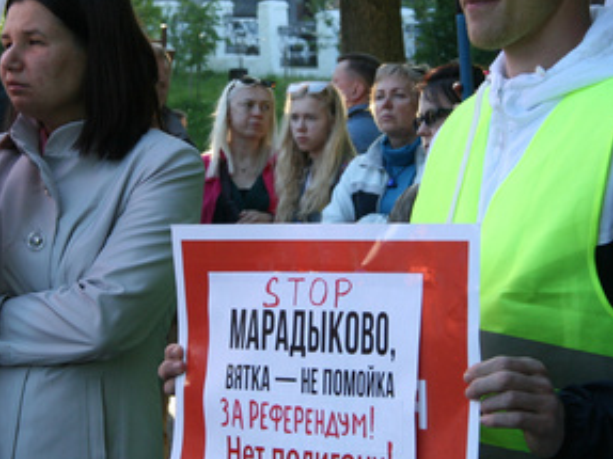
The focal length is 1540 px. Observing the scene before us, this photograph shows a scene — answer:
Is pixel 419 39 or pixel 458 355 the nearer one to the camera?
pixel 458 355

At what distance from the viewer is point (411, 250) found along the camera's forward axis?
2.35 meters

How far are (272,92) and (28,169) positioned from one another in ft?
14.8

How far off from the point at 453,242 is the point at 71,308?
110 centimetres

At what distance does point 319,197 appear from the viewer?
7096 mm

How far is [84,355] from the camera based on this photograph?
3.12 metres

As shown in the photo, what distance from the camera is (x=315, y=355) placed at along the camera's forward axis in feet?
8.21

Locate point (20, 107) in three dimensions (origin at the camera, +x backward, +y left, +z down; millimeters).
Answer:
(-3350, 625, -266)

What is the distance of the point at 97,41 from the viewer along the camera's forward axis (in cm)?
336

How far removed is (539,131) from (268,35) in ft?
137

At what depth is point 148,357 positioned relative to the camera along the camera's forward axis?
132 inches

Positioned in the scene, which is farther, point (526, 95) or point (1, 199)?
point (1, 199)

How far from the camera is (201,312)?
269cm

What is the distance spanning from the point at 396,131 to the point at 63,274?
3637 mm

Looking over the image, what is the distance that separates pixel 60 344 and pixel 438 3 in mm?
21509

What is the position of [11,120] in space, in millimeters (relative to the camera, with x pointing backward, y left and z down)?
(-3792, 728, -269)

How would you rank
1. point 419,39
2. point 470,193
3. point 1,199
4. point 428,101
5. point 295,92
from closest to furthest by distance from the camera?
point 470,193 < point 1,199 < point 428,101 < point 295,92 < point 419,39

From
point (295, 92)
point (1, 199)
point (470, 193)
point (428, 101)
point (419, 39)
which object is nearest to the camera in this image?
point (470, 193)

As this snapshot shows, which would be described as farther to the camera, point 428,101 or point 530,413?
point 428,101

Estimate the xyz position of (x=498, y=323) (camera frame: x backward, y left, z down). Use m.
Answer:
(-2.29, -0.28, 0.14)

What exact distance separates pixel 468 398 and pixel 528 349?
15 cm

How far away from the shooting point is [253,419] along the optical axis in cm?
258

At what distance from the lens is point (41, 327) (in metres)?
3.11
